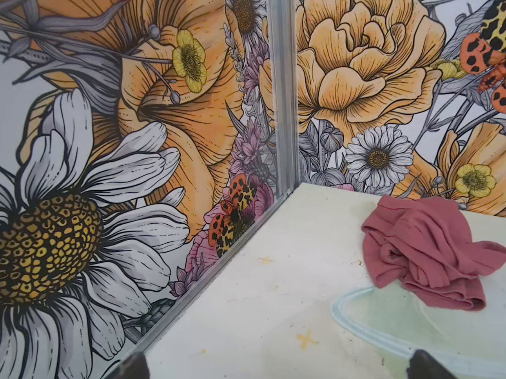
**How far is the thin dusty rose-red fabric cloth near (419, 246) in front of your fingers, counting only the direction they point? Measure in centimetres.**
19.5 centimetres.

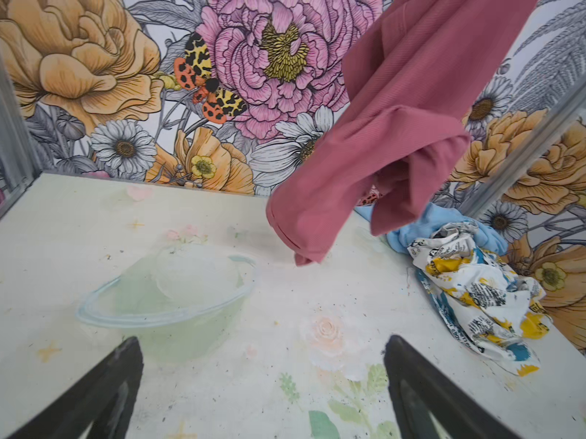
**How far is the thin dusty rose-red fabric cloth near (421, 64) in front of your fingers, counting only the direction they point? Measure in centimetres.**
19.2 centimetres.

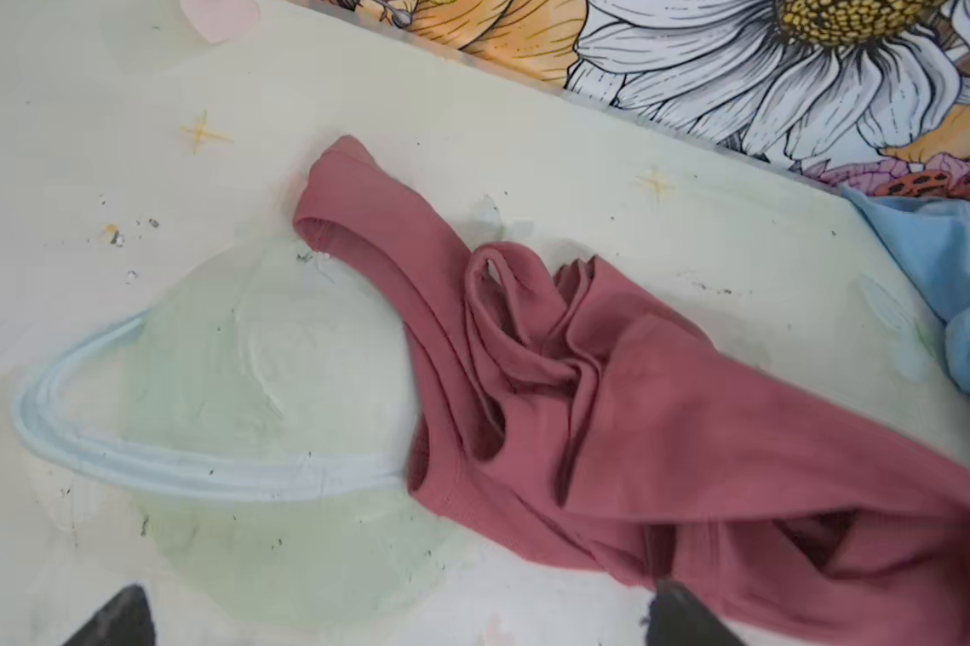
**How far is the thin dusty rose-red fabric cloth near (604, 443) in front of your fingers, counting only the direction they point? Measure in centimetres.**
15.8 centimetres.

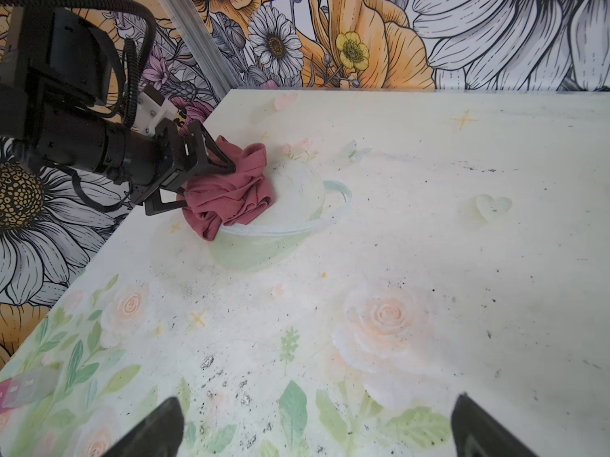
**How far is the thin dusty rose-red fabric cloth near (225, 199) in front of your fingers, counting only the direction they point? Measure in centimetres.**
32.4 centimetres.

